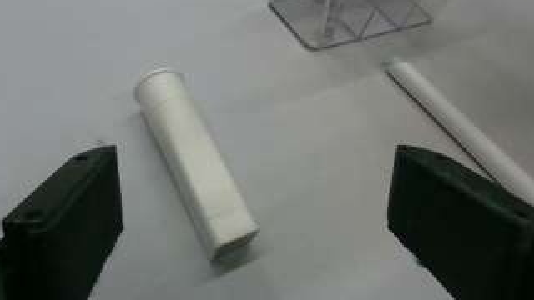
Operator: Measure the width of the short white tube @ (196, 160) from the image. Measure in mm. Leave out the unit.
Robot: 23
